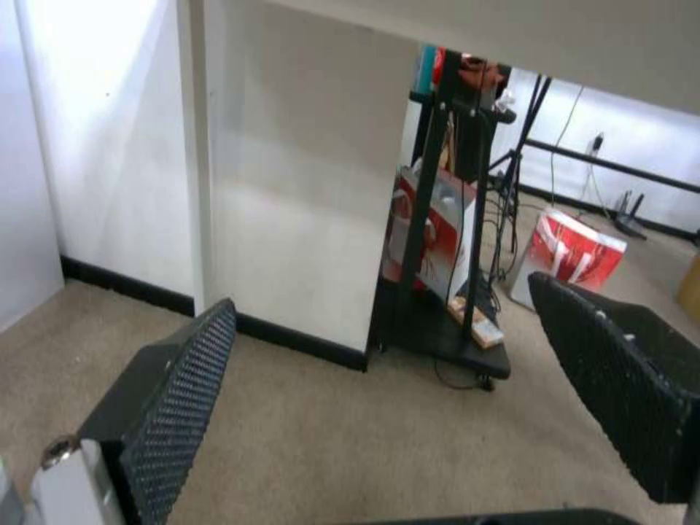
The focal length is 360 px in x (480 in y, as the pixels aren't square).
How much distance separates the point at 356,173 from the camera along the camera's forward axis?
32.24 inches

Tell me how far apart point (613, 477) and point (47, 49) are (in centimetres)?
157.7

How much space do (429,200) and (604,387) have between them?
2.874 feet

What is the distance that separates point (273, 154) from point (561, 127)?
2.550 meters

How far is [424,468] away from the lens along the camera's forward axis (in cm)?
82.0

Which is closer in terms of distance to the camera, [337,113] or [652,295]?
[337,113]

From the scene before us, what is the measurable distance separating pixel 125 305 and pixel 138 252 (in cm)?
12.5

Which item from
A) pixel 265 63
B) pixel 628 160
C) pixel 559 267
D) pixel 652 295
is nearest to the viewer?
pixel 265 63

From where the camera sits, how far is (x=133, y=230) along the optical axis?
0.949 m

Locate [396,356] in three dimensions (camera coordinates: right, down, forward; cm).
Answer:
(13.8, 19.8, 107.5)

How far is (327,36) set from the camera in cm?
73.0

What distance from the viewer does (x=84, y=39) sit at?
78.2 cm

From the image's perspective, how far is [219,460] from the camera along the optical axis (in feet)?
2.401

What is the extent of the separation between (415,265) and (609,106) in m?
2.410

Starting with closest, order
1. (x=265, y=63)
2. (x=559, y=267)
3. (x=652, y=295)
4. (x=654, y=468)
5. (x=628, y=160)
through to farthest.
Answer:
(x=654, y=468) → (x=265, y=63) → (x=559, y=267) → (x=652, y=295) → (x=628, y=160)

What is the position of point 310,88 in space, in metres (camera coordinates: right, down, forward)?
(-0.086, -0.294, 0.767)

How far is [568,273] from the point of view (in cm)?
131.8

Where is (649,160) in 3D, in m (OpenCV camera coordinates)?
(2.188, -0.606, 2.592)

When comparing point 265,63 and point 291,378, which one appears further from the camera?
point 291,378

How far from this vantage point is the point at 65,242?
0.987 m

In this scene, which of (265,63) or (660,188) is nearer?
(265,63)

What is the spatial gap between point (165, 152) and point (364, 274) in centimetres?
53.8

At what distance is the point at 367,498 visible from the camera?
73.9 centimetres
